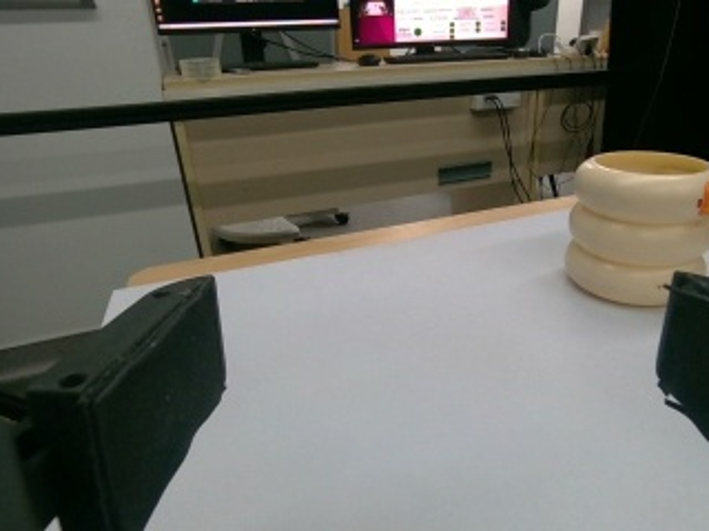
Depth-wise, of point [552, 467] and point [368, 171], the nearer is point [552, 467].
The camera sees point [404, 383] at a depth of 287 millimeters.
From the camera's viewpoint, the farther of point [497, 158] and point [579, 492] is point [497, 158].
